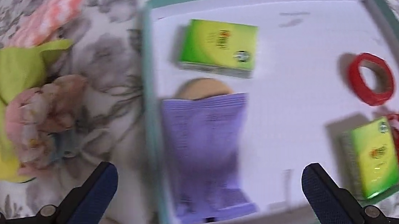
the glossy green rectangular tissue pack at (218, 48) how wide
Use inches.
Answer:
2.4 inches wide.
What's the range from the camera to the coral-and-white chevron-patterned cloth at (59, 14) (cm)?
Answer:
Roughly 15.2 centimetres from the viewpoint.
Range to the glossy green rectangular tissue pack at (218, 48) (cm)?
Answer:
Around 18.1 centimetres.
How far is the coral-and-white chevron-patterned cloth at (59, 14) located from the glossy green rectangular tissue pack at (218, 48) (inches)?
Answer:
5.7 inches
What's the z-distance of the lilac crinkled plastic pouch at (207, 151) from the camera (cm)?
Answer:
Around 14.1 centimetres.
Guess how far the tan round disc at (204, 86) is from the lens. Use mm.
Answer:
About 178 millimetres from the camera.
